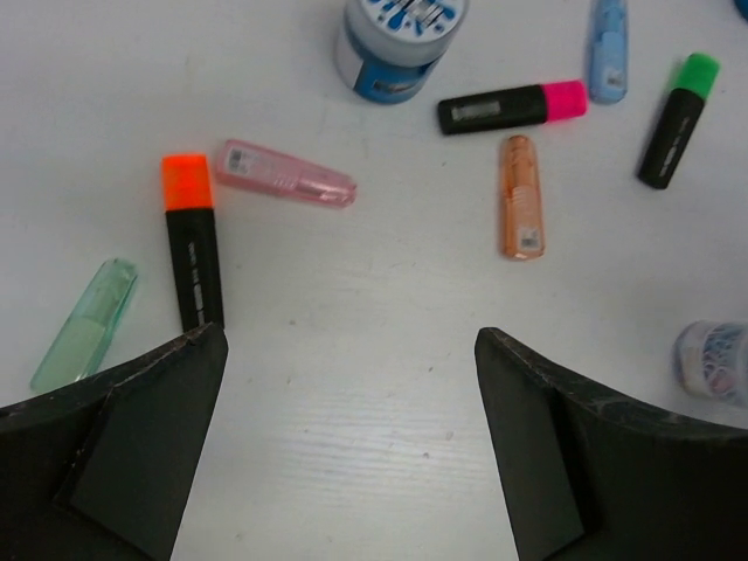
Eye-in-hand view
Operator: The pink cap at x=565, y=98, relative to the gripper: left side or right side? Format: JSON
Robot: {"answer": "right"}
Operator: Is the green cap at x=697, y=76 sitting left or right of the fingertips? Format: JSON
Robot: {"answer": "right"}
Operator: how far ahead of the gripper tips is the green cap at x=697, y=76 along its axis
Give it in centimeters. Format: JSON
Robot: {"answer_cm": 25.1}
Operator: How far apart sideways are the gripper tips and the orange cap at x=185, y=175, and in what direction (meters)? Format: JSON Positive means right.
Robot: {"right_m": -0.100}
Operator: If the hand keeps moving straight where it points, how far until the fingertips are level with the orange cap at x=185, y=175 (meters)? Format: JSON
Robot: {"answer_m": 0.133}
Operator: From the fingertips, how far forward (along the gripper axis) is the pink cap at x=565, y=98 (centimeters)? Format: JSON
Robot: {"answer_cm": 21.5}
